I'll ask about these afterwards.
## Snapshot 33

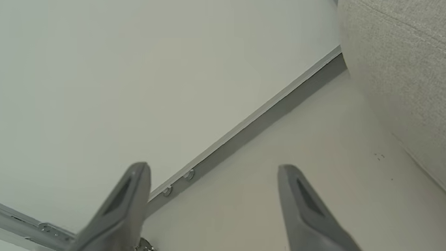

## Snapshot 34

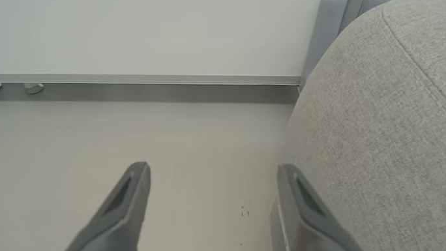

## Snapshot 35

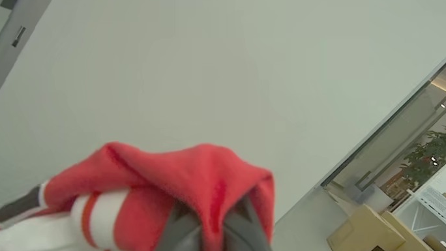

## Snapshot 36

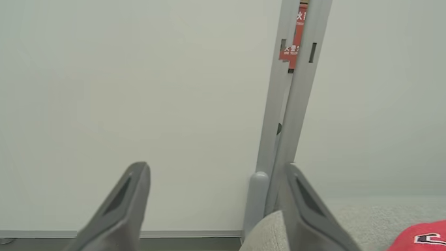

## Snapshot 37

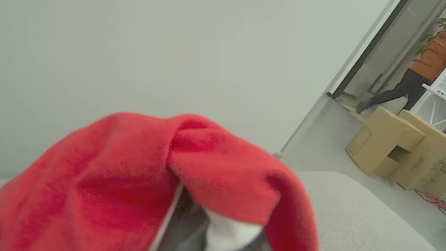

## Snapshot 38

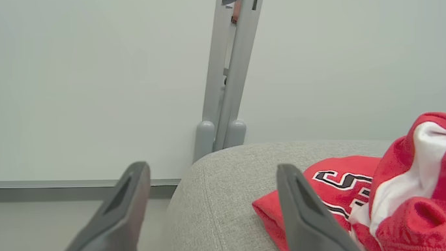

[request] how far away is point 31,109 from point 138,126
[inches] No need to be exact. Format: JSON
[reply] {"value_in": 8}
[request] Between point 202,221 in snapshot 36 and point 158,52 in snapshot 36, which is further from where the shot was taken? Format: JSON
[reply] {"value": "point 202,221 in snapshot 36"}
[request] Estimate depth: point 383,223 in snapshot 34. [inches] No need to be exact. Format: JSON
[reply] {"value_in": 7}
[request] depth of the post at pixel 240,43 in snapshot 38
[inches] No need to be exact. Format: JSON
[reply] {"value_in": 25}
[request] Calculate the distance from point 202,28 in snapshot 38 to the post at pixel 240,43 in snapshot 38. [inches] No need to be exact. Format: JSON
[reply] {"value_in": 3}
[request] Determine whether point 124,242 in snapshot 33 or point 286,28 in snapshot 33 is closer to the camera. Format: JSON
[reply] {"value": "point 124,242 in snapshot 33"}
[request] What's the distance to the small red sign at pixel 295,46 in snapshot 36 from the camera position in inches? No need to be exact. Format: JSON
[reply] {"value_in": 23}
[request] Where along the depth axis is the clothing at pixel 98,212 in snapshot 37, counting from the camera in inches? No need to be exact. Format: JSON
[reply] {"value_in": 3}
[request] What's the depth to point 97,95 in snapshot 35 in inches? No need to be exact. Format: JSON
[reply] {"value_in": 23}
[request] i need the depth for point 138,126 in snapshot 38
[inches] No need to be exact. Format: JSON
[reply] {"value_in": 26}
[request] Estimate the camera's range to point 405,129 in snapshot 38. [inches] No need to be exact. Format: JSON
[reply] {"value_in": 32}
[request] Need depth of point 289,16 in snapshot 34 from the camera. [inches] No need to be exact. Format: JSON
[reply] {"value_in": 21}
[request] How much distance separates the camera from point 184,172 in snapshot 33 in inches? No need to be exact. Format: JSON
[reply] {"value_in": 34}
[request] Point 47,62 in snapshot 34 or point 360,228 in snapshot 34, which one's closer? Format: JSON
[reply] {"value": "point 360,228 in snapshot 34"}
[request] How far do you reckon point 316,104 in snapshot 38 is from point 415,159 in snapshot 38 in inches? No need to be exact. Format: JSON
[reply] {"value_in": 21}
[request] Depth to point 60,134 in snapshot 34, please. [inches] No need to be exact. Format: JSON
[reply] {"value_in": 23}
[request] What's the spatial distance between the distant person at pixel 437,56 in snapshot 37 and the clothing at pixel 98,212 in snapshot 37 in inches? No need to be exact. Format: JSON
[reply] {"value_in": 162}
